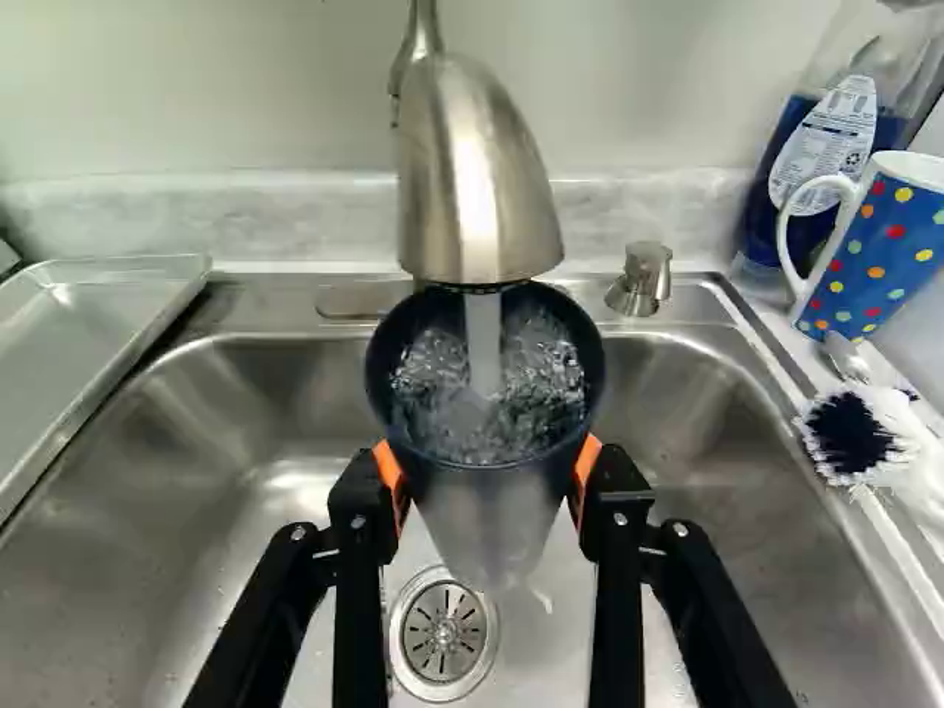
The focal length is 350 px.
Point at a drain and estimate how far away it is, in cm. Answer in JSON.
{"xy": [444, 626], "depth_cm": 36.4}
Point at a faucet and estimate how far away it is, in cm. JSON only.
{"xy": [480, 224], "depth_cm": 9.5}
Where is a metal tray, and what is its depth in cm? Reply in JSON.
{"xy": [80, 320], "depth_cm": 34.9}
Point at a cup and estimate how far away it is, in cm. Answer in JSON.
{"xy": [882, 251], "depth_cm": 25.2}
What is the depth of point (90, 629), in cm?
25.1
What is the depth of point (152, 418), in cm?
31.1
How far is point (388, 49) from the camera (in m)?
0.302
